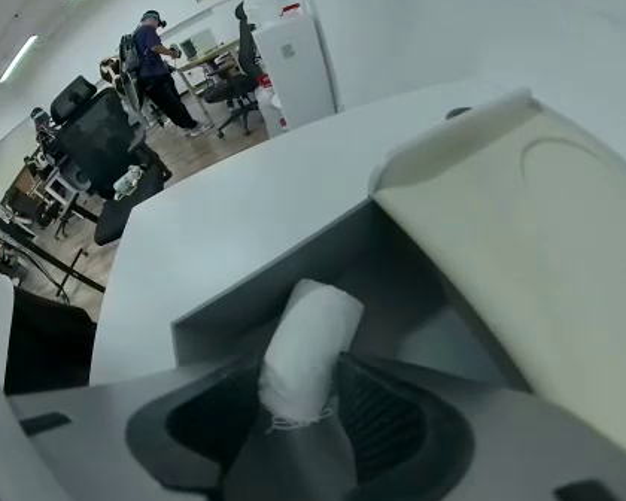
### does the grey box at (x=254, y=292) exceed 0.04 m in distance from the camera
Reply YES or NO.
YES

### Any small white roll in view? Reply YES or NO.
YES

